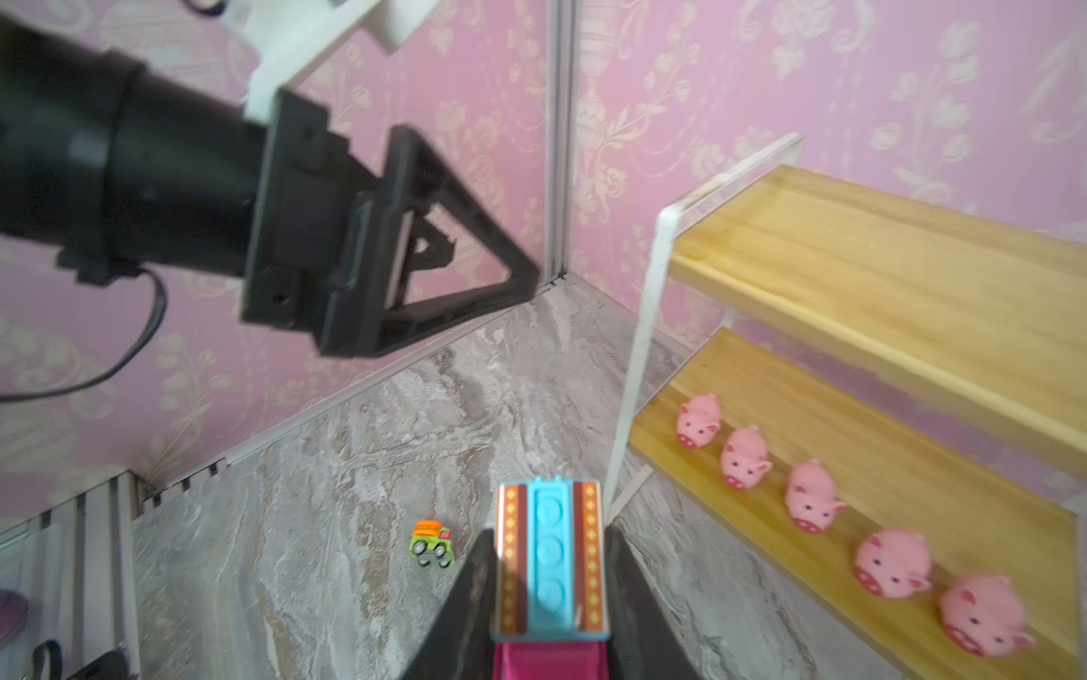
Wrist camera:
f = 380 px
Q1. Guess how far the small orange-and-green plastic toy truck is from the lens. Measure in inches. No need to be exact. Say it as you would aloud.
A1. sixteen inches

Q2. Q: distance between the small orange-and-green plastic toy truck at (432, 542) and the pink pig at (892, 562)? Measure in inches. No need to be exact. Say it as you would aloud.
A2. fifteen inches

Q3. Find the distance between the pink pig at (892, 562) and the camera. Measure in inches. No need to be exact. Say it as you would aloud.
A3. ten inches

